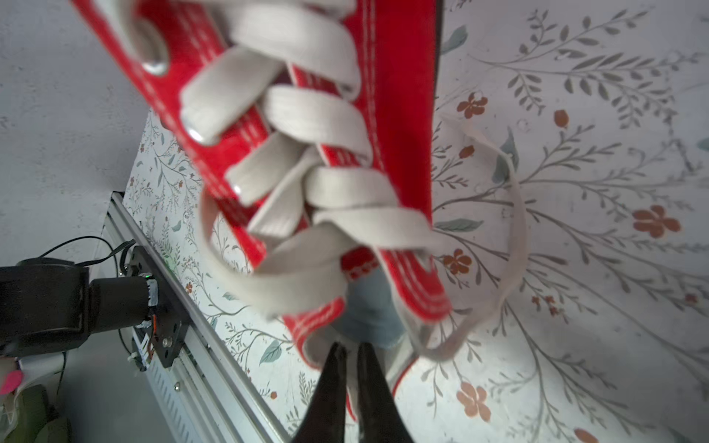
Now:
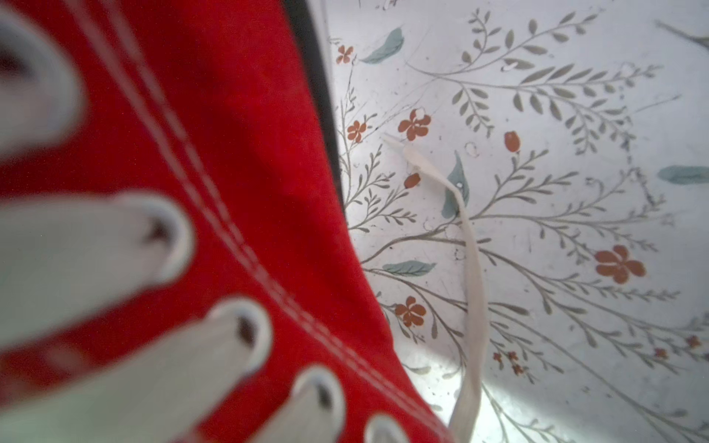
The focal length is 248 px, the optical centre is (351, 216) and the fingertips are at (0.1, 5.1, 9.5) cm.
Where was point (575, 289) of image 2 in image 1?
[613, 242]
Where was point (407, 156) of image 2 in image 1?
[464, 131]
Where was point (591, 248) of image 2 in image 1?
[630, 208]
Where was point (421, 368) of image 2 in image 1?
[464, 309]
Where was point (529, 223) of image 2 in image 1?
[573, 186]
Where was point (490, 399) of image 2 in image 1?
[526, 336]
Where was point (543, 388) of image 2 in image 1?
[577, 327]
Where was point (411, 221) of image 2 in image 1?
[463, 185]
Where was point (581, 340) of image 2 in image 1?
[616, 287]
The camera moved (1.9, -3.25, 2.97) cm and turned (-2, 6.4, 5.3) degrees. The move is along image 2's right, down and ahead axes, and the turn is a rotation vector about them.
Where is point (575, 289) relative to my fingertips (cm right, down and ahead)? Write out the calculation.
In image 1: (613, 242)
Lens distortion: small
Corrected for the turn = (613, 242) rotated by (2, -6.4, -5.3) degrees = (561, 210)
Parallax in y = 210 - 289 = -79 px
Pixels from centre = 210 - 216 = -6 px
Depth = (focal length * move down - pixels from centre * move ahead) / parallax = (248 * (-3.25) - (-6) * 2.97) / (-79) = (-806 - (-17.82)) / (-79) = -788.18 / (-79) = 10.0 cm
Right of the camera: about 9.0 cm
Down from the camera: about 2.7 cm
Offset = (right, down, depth) - fingertips = (9.0, 2.7, 10.0) - (0.1, 5.1, 9.5) = (8.9, -2.4, 0.5) cm
Would the fingertips close on that exact spot? no
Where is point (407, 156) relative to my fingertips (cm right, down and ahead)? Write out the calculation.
In image 1: (464, 131)
Lens distortion: small, but non-square pixels can throw off triangulation
Depth: about 14.0 cm
Right of the camera: about 3.1 cm
Down from the camera: about -3.2 cm
Offset = (right, down, depth) - fingertips = (3.1, -3.2, 14.0) - (0.1, 5.1, 9.5) = (3.0, -8.3, 4.5) cm
Would the fingertips close on that exact spot? no
